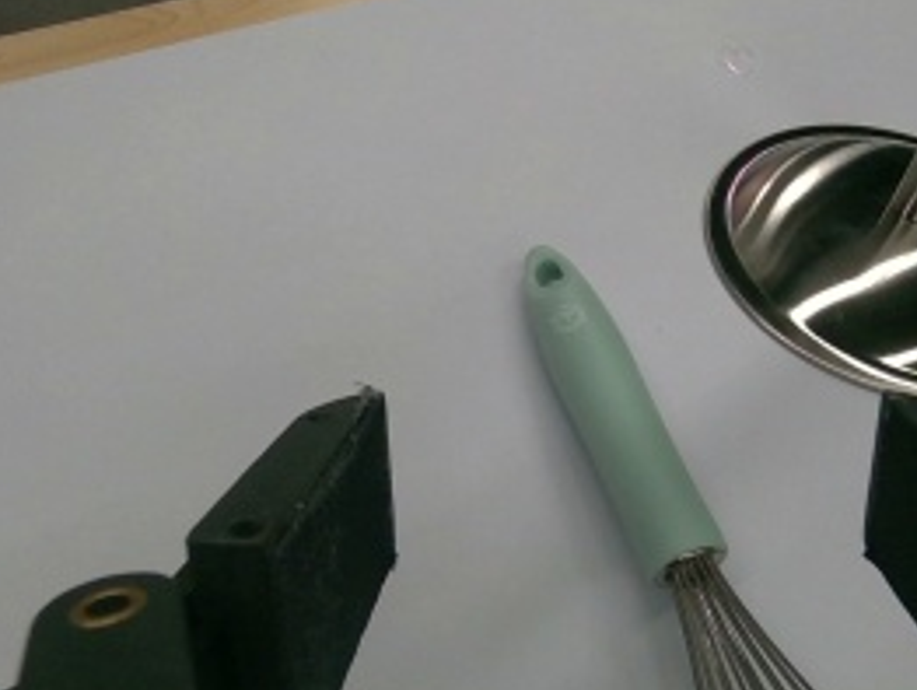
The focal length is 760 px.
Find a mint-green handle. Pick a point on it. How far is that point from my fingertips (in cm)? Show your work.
Where the fingertips would meet: at (618, 450), depth: about 11.4 cm
Mint-green handle: at (663, 513), depth: about 19.2 cm
Forward = object depth - fingertip depth = 19.2 - 11.4 = 7.8 cm
Right of the fingertips: about 1.8 cm
Down from the fingertips: about 2.1 cm
Straight-line distance = sqrt(forward^2 + right^2 + down^2) = sqrt(7.8^2 + 1.8^2 + 2.1^2) = 8.3 cm
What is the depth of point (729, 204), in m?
0.296
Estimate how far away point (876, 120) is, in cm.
34.2
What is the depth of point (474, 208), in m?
0.290
